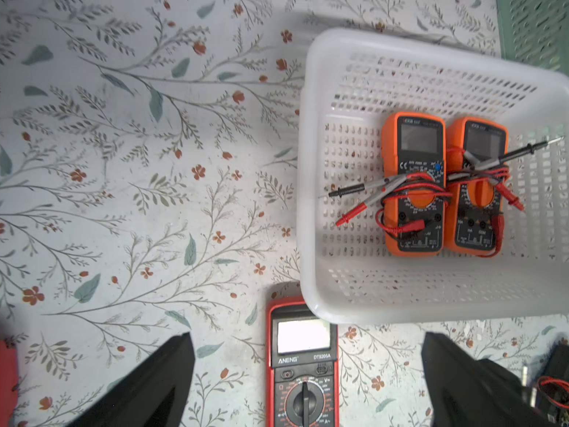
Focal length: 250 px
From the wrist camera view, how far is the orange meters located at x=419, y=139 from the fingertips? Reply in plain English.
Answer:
The orange meters located at x=419, y=139 is located 300 mm from the end effector's fingertips.
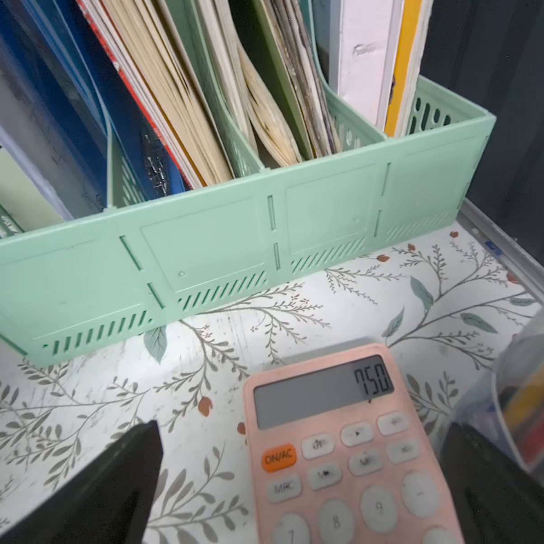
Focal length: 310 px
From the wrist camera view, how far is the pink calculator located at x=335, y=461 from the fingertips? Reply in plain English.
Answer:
The pink calculator located at x=335, y=461 is located 74 mm from the end effector's fingertips.
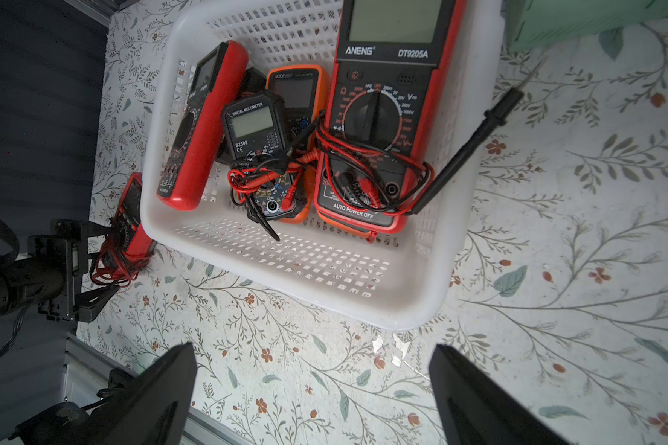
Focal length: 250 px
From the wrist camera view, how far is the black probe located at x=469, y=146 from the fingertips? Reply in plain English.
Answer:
The black probe located at x=469, y=146 is located 139 mm from the end effector's fingertips.
